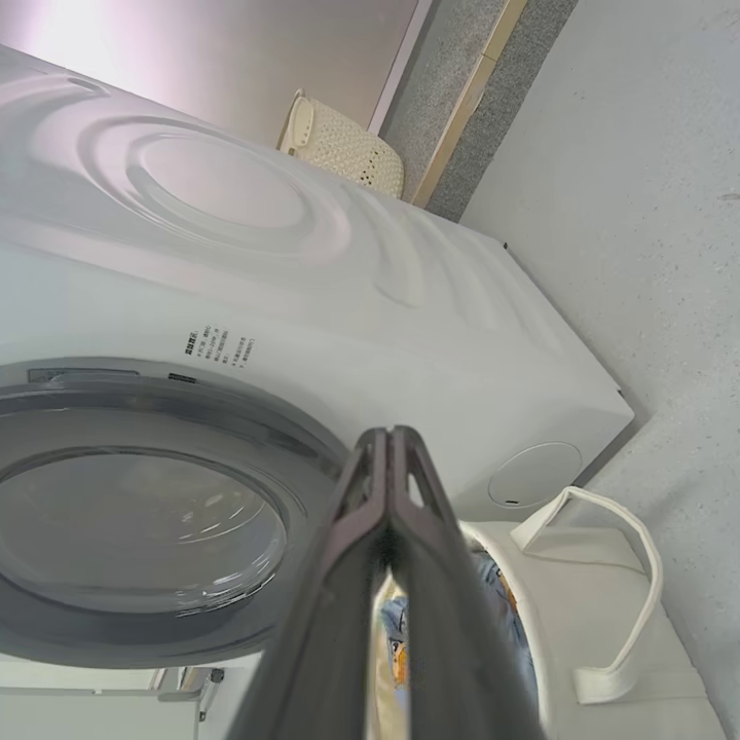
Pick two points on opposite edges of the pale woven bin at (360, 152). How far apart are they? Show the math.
Actual span ≈ 24.6 cm
Edges: (287, 119), (403, 172)
Span in pixels = √((403 − 287)² + (172 − 119)²) = 128 px
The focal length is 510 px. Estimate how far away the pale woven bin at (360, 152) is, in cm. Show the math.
Depth = focal length × actual span / span in pixels = 510 × 24.6 / 128 = 98.0 cm
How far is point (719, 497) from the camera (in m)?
0.479
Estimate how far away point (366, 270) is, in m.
0.505
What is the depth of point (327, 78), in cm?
115.0
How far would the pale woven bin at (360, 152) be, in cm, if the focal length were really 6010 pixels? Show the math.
Depth = focal length × actual span / span in pixels = 6010 × 24.6 / 128 = 1155.0 cm
